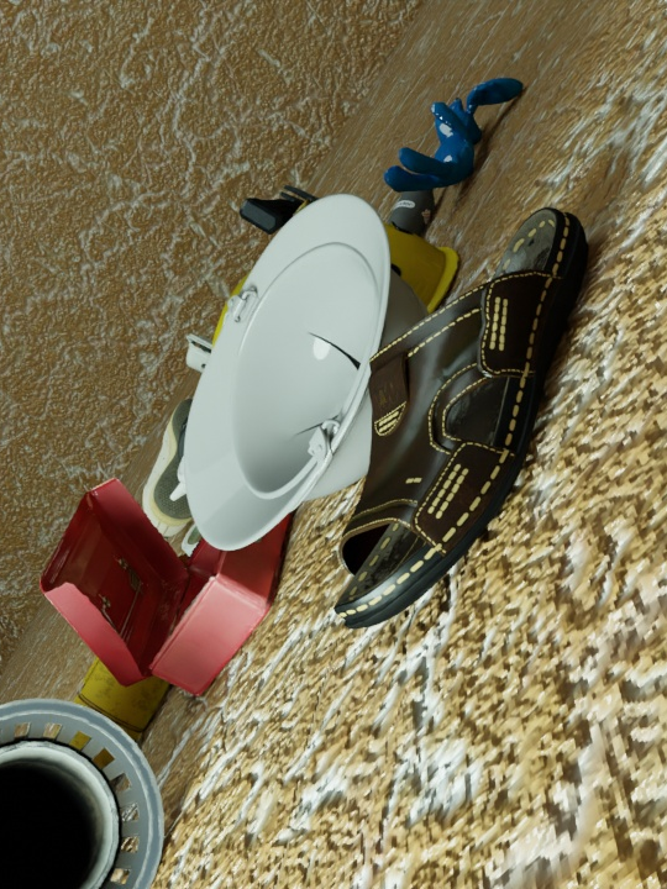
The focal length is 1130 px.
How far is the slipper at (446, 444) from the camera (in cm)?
60.1
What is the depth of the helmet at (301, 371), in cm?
80.3
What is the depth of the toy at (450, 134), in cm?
106.6
